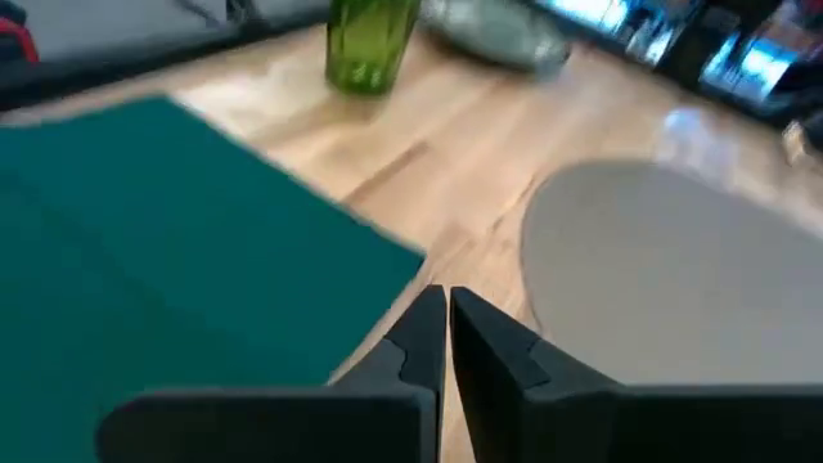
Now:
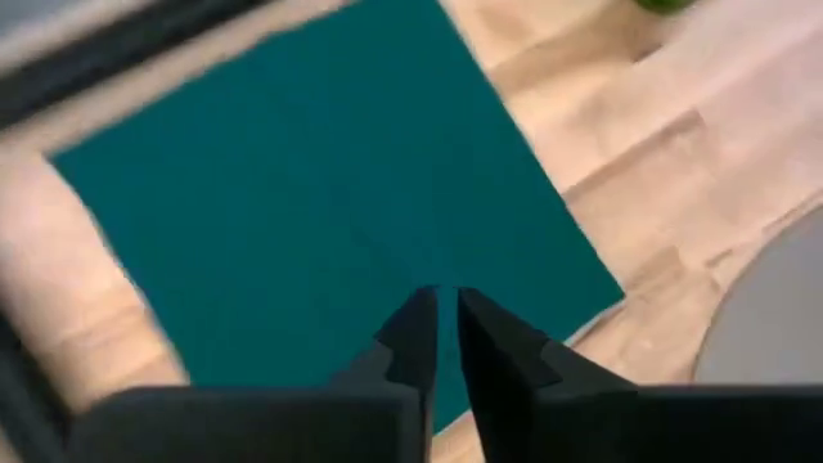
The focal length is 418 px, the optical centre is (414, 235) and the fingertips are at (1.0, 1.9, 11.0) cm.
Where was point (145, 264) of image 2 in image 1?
out of view
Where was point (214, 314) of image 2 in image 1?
out of view
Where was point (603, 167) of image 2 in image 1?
[365, 183]
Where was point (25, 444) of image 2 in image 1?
out of view
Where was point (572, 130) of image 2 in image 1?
[328, 166]
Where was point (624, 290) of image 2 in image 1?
[426, 260]
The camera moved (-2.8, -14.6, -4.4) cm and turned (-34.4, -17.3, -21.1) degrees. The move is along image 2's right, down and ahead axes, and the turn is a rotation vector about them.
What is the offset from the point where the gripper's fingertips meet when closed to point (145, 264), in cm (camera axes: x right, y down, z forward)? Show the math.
Same point in image 1: out of view, so can't triangulate
Depth by eye ≈ 22.1 cm
Right of the camera ≈ -14.4 cm
Down from the camera ≈ 1.5 cm
From the fingertips = (right, down, depth) - fingertips = (-14.4, 1.5, 22.1) - (1.0, 1.9, 11.0) = (-15.4, -0.4, 11.1) cm
Between the fingers? no
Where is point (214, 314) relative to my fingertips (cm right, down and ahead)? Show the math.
Same point in image 1: out of view, so can't triangulate
Depth by eye ≈ 22.4 cm
Right of the camera = (x - centre x) × depth / focal length = (214 - 414) × 22.4 / 418 = -10.7 cm
Down from the camera = (y - centre y) × depth / focal length = (314 - 235) × 22.4 / 418 = 4.2 cm
From the fingertips = (right, down, depth) - fingertips = (-10.7, 4.2, 22.4) - (1.0, 1.9, 11.0) = (-11.7, 2.3, 11.4) cm
Between the fingers? no
